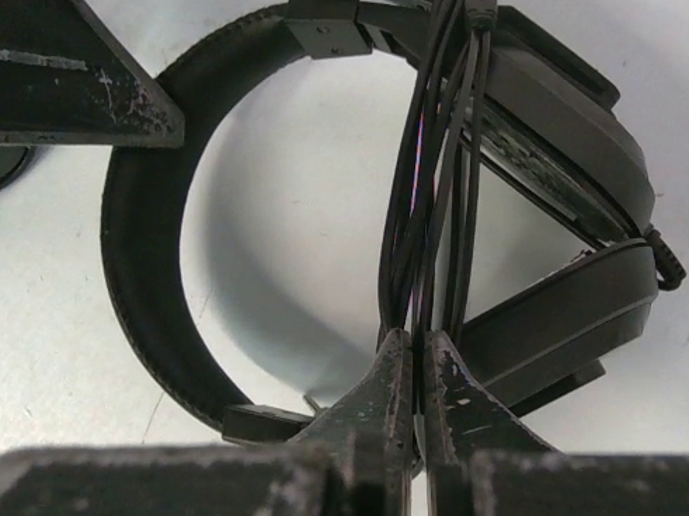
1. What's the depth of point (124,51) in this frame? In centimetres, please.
20.3 cm
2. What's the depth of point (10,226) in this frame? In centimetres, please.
27.9 cm
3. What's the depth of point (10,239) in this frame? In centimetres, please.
27.7 cm
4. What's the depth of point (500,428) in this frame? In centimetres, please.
8.3 cm
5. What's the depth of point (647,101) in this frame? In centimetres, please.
22.7 cm
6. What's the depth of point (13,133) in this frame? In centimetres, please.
18.2 cm
